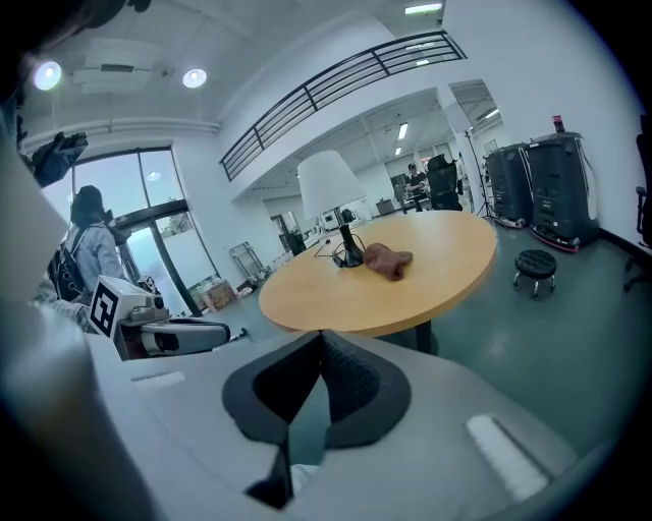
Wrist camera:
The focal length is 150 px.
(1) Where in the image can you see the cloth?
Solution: (x=387, y=258)
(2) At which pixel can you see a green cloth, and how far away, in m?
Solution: I can't see the green cloth here.
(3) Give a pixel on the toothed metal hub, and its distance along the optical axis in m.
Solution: There isn't a toothed metal hub in this view.
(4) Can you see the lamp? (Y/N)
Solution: Y
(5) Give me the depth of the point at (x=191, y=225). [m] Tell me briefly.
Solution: 2.939 m, roughly.
